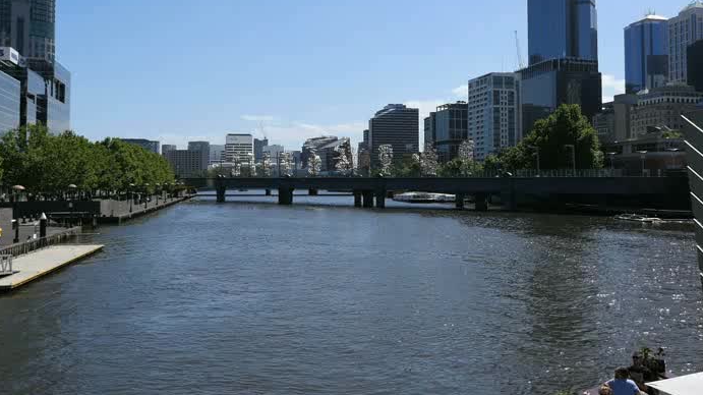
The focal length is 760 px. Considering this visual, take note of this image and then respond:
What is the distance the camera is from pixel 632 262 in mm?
53735

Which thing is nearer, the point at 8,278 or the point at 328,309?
the point at 328,309

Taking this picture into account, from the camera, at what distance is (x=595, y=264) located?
5279cm

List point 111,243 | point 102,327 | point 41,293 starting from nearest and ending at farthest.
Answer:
1. point 102,327
2. point 41,293
3. point 111,243

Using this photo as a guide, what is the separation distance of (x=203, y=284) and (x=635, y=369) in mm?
30887

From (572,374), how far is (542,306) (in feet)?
41.0

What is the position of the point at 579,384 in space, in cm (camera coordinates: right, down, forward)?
(681, 556, 2241)

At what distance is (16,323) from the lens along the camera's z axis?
3255 cm

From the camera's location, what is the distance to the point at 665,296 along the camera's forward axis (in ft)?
126

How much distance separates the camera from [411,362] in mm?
25138

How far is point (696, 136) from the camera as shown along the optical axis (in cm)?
966

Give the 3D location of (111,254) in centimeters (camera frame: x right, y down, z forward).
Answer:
(-1880, 438, 6132)

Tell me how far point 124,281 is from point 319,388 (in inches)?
1024

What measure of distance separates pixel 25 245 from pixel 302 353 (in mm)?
37857

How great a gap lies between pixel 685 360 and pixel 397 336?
10.4m

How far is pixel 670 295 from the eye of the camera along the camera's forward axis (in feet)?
127

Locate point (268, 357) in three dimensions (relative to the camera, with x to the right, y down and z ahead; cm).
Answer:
(-278, 540, 2616)

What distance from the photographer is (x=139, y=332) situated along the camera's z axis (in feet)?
101

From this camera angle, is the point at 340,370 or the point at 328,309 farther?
the point at 328,309

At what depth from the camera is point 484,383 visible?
22.7 metres

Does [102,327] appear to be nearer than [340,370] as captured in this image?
No

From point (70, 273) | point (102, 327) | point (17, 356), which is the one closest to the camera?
point (17, 356)

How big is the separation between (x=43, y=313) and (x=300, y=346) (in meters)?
13.8
